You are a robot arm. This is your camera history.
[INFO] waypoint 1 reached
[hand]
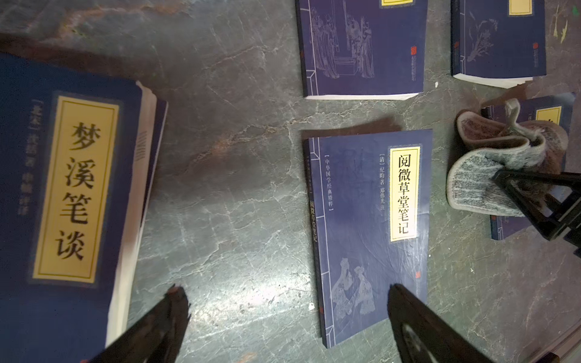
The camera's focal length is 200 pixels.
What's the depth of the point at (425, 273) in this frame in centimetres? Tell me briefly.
Roughly 23.4 cm.
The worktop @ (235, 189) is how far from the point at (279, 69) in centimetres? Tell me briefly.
About 10.6 cm apart.
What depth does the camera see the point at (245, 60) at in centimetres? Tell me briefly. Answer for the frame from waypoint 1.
About 17.0 cm.
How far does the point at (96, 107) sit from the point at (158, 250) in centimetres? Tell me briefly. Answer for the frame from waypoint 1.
About 9.4 cm, straight-line.
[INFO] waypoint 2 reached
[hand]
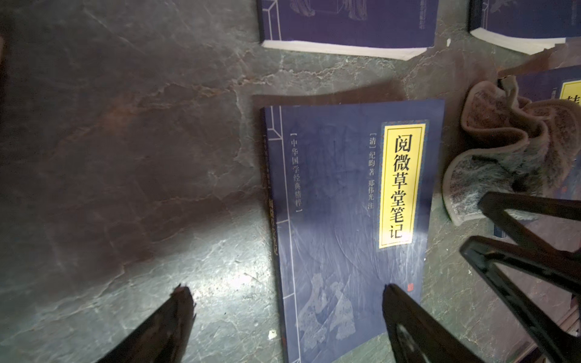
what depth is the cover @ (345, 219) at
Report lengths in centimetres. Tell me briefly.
Approximately 15.9 cm.
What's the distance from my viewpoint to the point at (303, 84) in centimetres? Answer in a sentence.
The depth is 14.1 cm.
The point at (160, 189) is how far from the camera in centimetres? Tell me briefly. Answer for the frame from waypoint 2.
Around 11.3 cm.
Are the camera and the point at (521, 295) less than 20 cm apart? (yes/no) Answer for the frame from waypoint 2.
yes
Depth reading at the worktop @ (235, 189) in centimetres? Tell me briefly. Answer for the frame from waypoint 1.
Close to 16.9 cm.
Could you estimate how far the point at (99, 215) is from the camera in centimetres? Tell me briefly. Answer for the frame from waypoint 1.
Depth: 11.1 cm.
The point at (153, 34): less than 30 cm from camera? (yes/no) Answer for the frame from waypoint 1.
yes
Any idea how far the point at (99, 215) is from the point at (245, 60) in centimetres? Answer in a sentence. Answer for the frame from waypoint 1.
The distance is about 14.2 cm.
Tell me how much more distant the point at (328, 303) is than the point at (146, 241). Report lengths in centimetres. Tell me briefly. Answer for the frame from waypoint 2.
5.1 cm, approximately.
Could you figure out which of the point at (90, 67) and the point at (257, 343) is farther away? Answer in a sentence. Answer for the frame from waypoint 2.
The point at (257, 343) is the more distant one.
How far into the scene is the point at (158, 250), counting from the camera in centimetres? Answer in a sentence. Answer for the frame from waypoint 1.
It's about 14.9 cm away.
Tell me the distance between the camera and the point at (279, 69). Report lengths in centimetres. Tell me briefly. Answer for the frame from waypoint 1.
Looks like 18.1 cm.
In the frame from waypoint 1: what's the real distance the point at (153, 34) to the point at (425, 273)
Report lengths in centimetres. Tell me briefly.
Around 33.4 cm.
